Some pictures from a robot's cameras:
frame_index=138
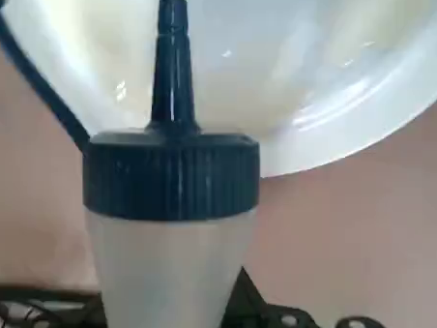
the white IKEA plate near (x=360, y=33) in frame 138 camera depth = 15.9cm.
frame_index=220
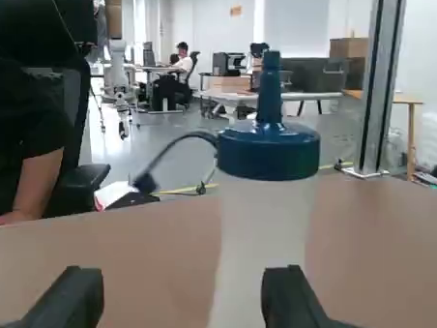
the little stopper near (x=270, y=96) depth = 19.0cm.
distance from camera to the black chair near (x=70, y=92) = 103.3cm.
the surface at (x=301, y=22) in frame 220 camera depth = 506.6cm.
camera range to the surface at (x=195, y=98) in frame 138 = 19.0cm.
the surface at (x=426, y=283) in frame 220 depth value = 34.9cm.
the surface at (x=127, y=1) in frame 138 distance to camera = 15.0cm.
